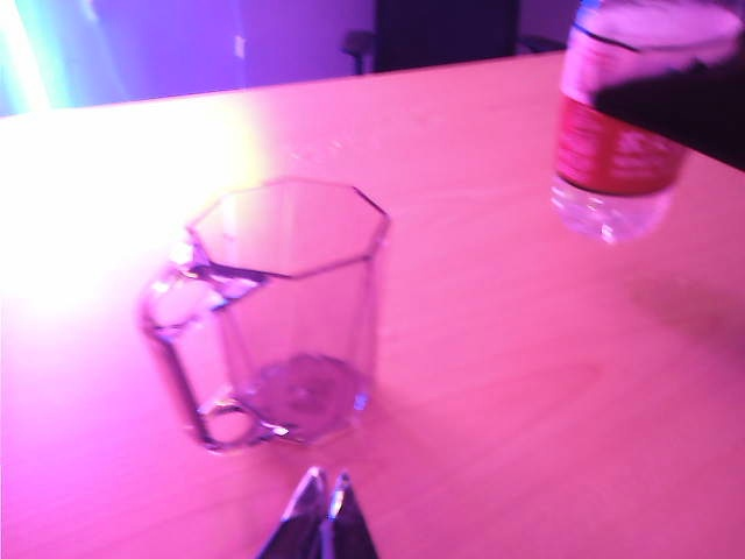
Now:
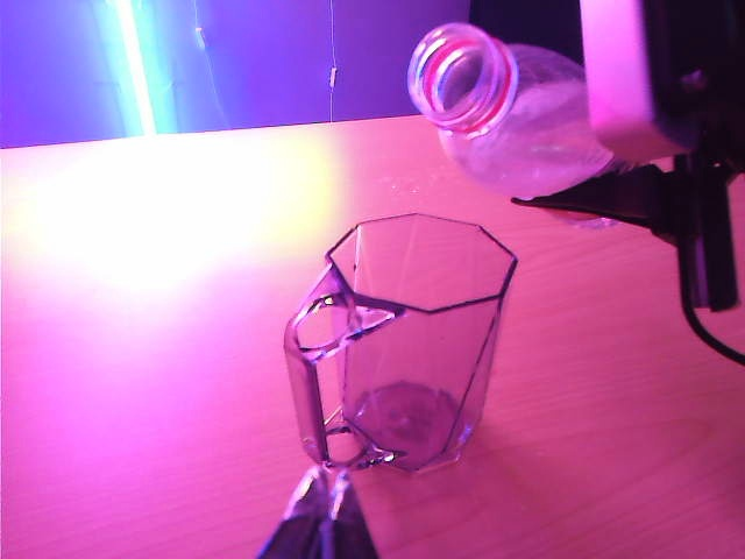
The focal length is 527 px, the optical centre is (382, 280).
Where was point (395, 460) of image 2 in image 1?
[289, 434]
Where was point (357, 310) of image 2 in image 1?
[219, 282]
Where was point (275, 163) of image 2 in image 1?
[167, 135]
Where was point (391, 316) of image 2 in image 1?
[255, 285]
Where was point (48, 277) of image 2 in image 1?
out of view
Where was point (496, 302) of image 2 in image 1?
[366, 263]
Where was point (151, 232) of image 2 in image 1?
[25, 216]
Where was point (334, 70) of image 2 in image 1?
[241, 39]
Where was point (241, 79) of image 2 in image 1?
[140, 49]
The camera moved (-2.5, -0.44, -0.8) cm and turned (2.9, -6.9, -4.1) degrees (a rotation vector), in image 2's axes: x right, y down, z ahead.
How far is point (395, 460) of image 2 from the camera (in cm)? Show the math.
Match in image 1: (289, 434)
Lens distortion: small
Corrected for the turn = (289, 434) rotated by (-2.9, 6.9, 4.1) degrees = (341, 456)
Shift in x = 341 - 395 = -54 px
Pixels from centre = 341 - 382 = -41 px
Depth = (focal length × move right - pixels from centre × move ahead) / shift = (527 × (-2.5) - (-41) × (-0.8)) / (-54) = (-1317.5 - 32.8) / (-54) = -1350.3 / (-54) = 25.0 cm
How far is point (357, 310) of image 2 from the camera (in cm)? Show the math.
Match in image 1: (219, 282)
Lens distortion: small
Corrected for the turn = (219, 282) rotated by (-2.9, 6.9, 4.1) degrees = (286, 299)
Shift in x = 286 - 357 = -71 px
Pixels from centre = 286 - 382 = -96 px
Depth = (focal length × move right - pixels from centre × move ahead) / shift = (527 × (-2.5) - (-96) × (-0.8)) / (-71) = (-1317.5 - 76.8) / (-71) = -1394.3 / (-71) = 19.6 cm
